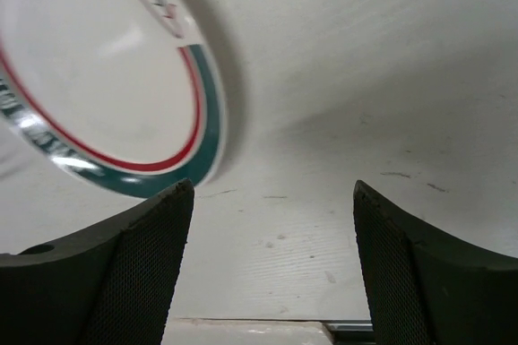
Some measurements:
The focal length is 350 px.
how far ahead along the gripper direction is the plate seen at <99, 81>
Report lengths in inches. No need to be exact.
3 inches more.
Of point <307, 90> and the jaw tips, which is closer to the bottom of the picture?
The jaw tips are nearer the bottom of the picture than point <307, 90>.
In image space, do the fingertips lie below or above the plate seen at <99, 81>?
The fingertips appear below the plate seen at <99, 81> in the camera image.
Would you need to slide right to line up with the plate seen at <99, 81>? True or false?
false
